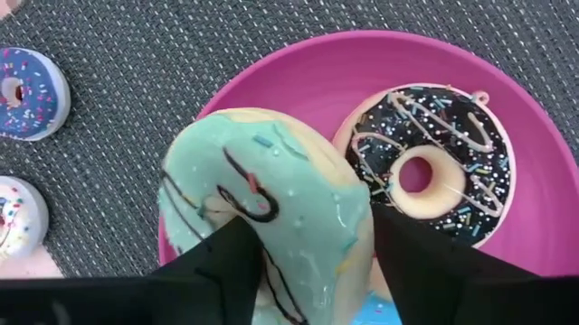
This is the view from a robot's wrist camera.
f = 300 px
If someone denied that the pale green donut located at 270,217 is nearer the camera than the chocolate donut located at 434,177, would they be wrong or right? wrong
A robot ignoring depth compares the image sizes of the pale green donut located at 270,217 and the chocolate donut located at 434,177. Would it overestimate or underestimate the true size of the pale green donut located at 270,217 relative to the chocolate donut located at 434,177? overestimate
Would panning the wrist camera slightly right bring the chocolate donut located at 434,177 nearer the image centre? yes
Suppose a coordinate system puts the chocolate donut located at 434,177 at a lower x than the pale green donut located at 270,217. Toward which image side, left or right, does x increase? left
